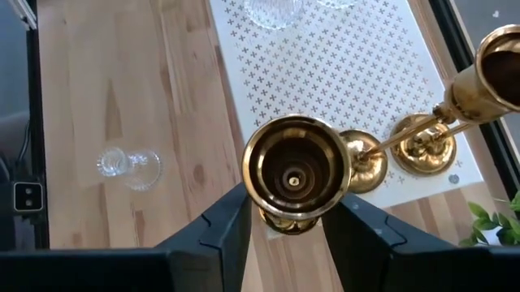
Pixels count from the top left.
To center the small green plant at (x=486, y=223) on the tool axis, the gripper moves 27.4cm right and 15.5cm down.
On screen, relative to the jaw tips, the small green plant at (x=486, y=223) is lower.
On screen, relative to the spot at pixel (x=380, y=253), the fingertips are higher.
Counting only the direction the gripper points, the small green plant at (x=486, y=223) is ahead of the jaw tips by 18.4cm.
